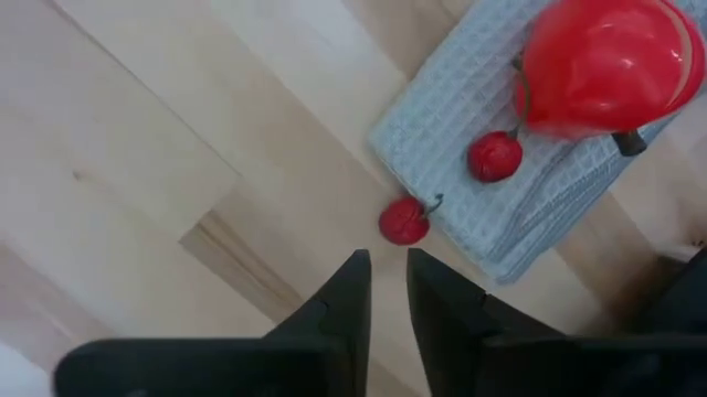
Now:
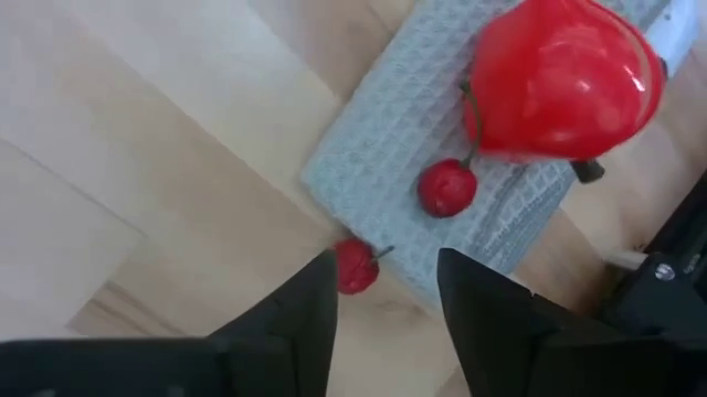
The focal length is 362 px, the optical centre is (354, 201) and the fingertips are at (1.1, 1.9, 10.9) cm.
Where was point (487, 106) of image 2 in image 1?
[535, 81]
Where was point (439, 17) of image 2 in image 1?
[499, 6]
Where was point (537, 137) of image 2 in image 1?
[580, 107]
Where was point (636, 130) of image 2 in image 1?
[680, 104]
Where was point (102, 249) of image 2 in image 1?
[210, 184]
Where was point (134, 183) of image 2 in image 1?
[237, 132]
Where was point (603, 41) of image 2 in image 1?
[651, 26]
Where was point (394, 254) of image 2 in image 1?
[443, 210]
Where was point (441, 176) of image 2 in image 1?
[489, 145]
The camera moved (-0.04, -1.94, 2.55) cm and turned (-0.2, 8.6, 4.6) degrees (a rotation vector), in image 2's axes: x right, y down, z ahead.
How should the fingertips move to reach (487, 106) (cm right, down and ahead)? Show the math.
Match in image 1: (535, 81)
Lens distortion: small
With the camera's turn undone = (535, 81) rotated by (0.2, -8.6, -4.6) degrees = (462, 75)
Parallax in y = 75 - 106 = -31 px
Pixels from centre = 75 - 201 = -126 px
Depth = (focal length * move down - pixels from centre * move ahead) / parallax = (362 * (-1.94) - (-126) * 2.55) / (-31) = (-702.28 - (-321.3)) / (-31) = -380.98 / (-31) = 12.3 cm
Right of the camera = (x - centre x) * depth / focal length = (487 - 354) * 12.3 / 362 = 4.5 cm
Down from the camera = (y - centre y) * depth / focal length = (106 - 201) * 12.3 / 362 = -3.2 cm
From the fingertips = (right, down, depth) - fingertips = (4.5, -3.2, 12.3) - (1.1, 1.9, 10.9) = (3.4, -5.1, 1.4) cm
Between the fingers? no
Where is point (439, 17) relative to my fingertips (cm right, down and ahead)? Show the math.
Match in image 1: (499, 6)
Lens distortion: small
With the camera's turn undone = (499, 6) rotated by (0.2, -8.6, -4.6) degrees = (424, 4)
Parallax in x = 424 - 439 = -15 px
Pixels from centre = 424 - 354 = 70 px
Depth = (focal length * move right - pixels from centre * move ahead) / parallax = (362 * (-0.04) - 70 * 2.55) / (-15) = (-14.48 - 178.5) / (-15) = -192.98 / (-15) = 12.9 cm
Right of the camera = (x - centre x) * depth / focal length = (439 - 354) * 12.9 / 362 = 3.0 cm
Down from the camera = (y - centre y) * depth / focal length = (17 - 201) * 12.9 / 362 = -6.6 cm
From the fingertips = (right, down, depth) - fingertips = (3.0, -6.6, 12.9) - (1.1, 1.9, 10.9) = (1.9, -8.5, 2.0) cm
Between the fingers? no
